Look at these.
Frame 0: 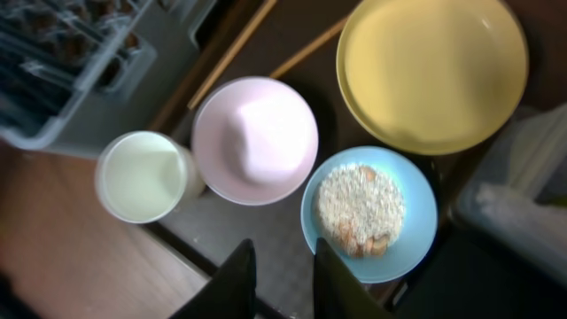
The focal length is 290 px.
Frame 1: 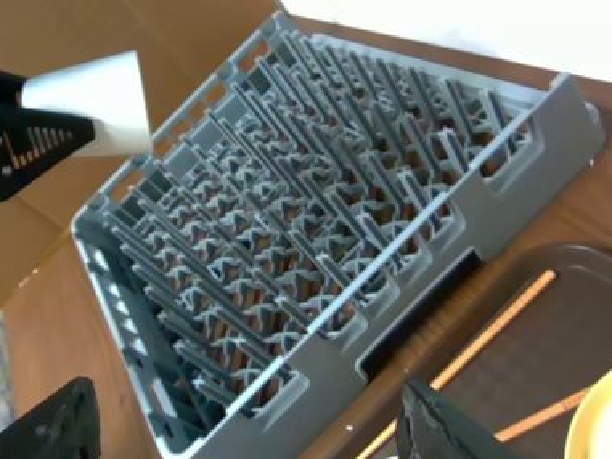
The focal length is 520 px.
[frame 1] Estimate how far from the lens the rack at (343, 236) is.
579 millimetres.

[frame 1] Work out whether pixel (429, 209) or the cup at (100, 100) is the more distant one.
Pixel (429, 209).

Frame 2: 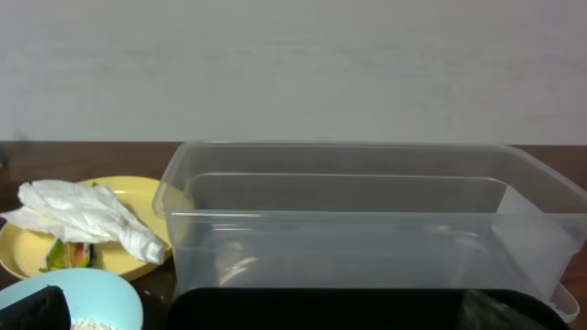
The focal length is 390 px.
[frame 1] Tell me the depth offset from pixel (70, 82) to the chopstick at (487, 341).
106 millimetres.

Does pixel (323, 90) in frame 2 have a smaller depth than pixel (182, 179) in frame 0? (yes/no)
No.

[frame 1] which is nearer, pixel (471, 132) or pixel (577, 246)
Pixel (577, 246).

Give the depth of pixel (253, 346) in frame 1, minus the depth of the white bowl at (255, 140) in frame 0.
223 millimetres.

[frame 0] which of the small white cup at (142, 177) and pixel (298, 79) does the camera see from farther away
Pixel (298, 79).

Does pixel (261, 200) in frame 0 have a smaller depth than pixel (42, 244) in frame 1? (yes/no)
Yes.

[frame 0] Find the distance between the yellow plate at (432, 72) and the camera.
307 millimetres.

